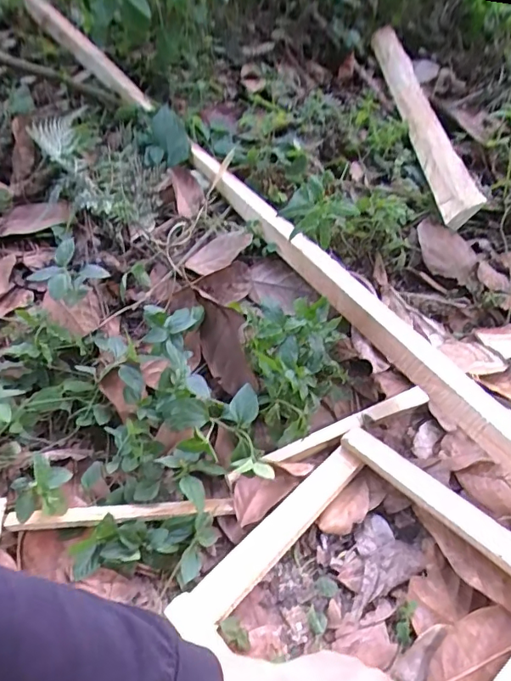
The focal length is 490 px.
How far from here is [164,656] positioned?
0.890 feet

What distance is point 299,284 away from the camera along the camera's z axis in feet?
2.083

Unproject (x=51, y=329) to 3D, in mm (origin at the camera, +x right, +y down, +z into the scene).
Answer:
(-236, -13, 568)

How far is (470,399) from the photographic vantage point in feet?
1.615

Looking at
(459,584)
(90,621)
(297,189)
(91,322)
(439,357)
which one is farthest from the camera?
(297,189)

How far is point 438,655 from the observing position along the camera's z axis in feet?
1.347

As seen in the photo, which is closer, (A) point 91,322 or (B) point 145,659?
(B) point 145,659

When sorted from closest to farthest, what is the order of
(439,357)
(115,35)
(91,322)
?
(439,357) → (91,322) → (115,35)

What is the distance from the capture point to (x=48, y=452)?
510 mm

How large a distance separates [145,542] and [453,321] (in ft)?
1.506

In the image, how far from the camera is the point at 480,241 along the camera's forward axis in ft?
2.284

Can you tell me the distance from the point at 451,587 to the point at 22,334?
0.539 metres

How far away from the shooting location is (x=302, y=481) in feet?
1.685

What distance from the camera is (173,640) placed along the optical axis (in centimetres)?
28.5

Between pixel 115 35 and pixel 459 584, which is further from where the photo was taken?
pixel 115 35

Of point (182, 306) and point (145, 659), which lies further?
point (182, 306)

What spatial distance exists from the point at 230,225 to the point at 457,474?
1.350 ft

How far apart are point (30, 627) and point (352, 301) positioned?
44.9cm

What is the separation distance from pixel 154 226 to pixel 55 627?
0.532 m

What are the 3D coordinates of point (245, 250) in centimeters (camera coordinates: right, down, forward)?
(-1.3, -11.9, 64.5)

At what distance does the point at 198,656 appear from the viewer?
0.293m

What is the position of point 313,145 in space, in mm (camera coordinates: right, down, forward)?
(93, -313, 789)

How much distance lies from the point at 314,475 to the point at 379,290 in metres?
0.269
